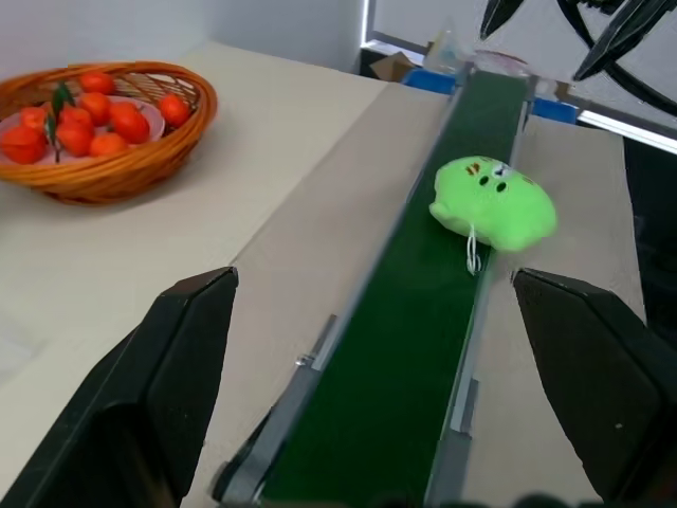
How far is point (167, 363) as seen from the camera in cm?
6.3

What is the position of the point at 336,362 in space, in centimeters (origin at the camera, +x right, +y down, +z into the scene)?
(-0.1, 7.1, 27.7)

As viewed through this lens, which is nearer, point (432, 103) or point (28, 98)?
point (28, 98)

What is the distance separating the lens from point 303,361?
0.282 metres

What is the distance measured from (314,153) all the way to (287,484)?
0.402 meters

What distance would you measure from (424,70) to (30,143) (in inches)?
32.32

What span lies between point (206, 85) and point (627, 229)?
51.6cm

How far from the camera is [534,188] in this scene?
0.337 m

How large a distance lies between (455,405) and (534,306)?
18.3 cm

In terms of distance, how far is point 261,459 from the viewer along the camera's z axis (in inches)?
9.13

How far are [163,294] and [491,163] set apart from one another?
0.330m

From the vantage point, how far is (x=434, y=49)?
3.894 ft

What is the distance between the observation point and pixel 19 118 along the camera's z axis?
0.453m

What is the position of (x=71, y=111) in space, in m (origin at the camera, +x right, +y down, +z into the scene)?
(-0.298, -0.161, 0.461)

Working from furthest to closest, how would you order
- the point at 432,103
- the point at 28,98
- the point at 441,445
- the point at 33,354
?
the point at 432,103, the point at 28,98, the point at 33,354, the point at 441,445

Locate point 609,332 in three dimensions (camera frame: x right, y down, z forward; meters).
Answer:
(0.045, 0.013, 0.068)

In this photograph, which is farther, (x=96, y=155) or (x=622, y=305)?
(x=96, y=155)

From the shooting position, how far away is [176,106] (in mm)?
491

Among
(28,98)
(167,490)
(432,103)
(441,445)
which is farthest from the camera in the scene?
(432,103)

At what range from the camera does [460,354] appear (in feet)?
0.919

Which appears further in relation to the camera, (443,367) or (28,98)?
(28,98)

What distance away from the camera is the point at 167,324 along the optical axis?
69mm

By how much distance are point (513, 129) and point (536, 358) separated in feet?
1.579
